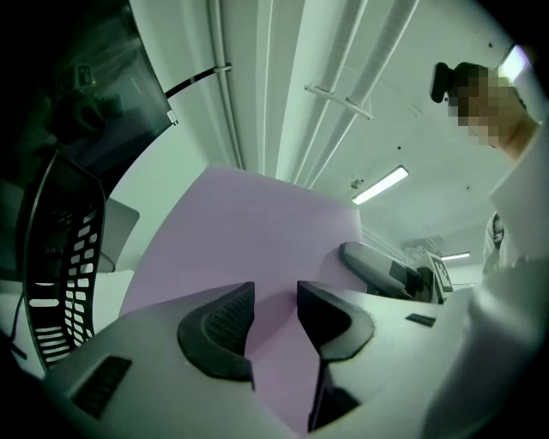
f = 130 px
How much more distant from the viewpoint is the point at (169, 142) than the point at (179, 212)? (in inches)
13.5
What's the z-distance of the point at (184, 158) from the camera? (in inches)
24.2
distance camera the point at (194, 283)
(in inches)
4.2
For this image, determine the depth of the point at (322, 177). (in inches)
108.9
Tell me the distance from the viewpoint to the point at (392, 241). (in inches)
120.5
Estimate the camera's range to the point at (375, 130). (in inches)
53.8
